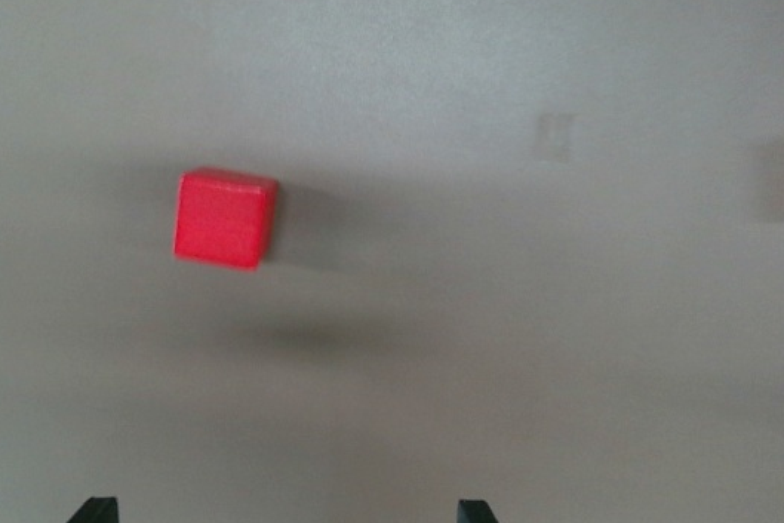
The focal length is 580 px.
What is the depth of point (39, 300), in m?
0.400
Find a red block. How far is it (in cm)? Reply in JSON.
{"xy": [226, 218], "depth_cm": 33.0}
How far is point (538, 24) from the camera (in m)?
0.331
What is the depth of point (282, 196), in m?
0.370
